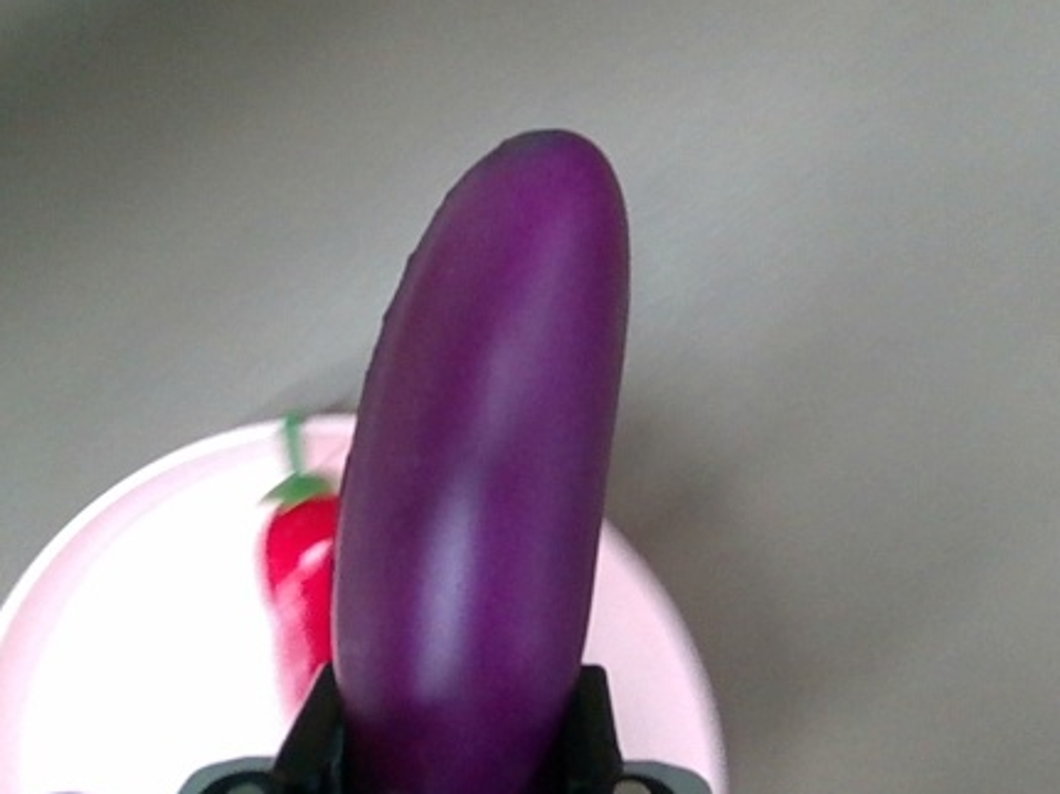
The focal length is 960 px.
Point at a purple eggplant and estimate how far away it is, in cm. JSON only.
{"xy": [489, 405], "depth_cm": 12.5}
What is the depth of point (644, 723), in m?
0.252
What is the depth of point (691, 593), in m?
0.266
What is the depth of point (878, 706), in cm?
26.5
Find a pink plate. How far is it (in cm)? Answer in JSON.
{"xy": [122, 676], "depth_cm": 26.2}
